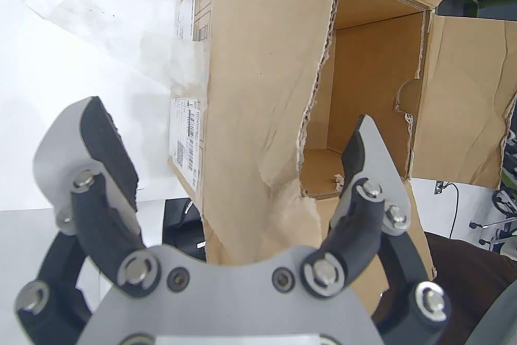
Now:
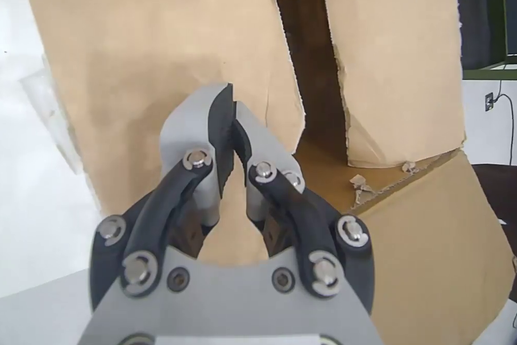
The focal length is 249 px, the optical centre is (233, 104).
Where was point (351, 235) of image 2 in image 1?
on the gripper
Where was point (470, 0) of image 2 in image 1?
hidden
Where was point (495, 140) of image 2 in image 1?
[437, 223]
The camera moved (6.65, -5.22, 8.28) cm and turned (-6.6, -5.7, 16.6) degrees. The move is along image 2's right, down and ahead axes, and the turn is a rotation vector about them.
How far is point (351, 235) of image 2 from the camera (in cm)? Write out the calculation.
Match in image 1: it moves with the camera, so can't triangulate
Depth by eye ≈ 7.0 cm
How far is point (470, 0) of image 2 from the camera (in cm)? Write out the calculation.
Match in image 1: hidden, so can't triangulate
Depth by eye ≈ 79.0 cm
